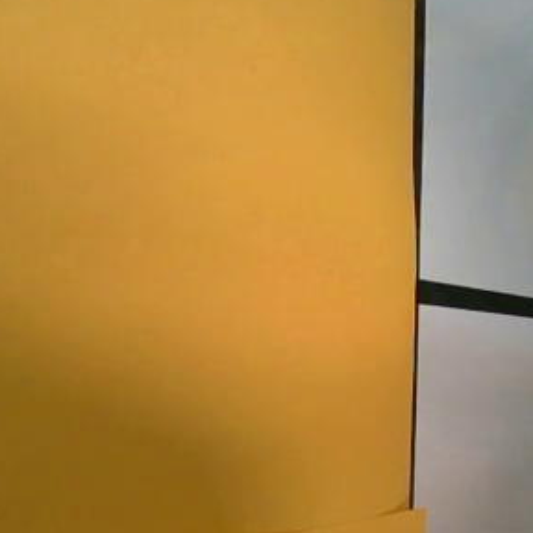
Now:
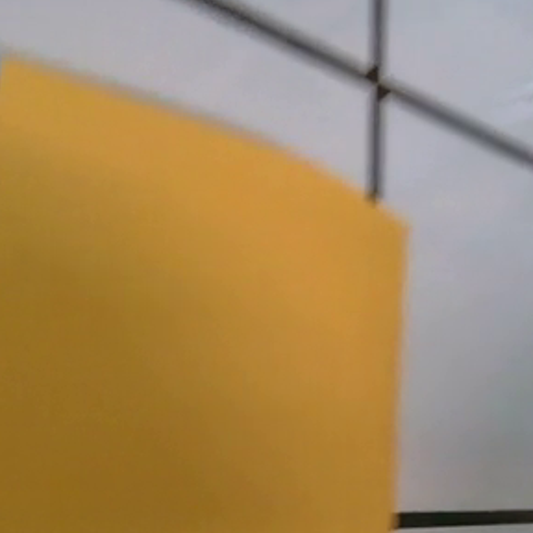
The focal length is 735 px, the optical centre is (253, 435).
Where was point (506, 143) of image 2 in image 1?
out of view
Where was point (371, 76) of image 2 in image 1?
out of view
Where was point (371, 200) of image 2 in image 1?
out of view
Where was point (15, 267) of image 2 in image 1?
out of view
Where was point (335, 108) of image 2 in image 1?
out of view
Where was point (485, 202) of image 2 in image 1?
out of view
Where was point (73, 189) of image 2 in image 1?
out of view
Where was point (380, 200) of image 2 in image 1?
out of view
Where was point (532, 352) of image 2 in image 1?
out of view
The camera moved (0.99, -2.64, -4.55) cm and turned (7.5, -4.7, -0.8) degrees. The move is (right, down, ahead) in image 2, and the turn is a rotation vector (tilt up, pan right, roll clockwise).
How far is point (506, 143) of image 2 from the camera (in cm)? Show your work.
Same point in image 1: out of view, so can't triangulate
Depth ≈ 19.8 cm
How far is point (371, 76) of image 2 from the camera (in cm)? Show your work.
Same point in image 1: out of view, so can't triangulate
Depth ≈ 16.6 cm
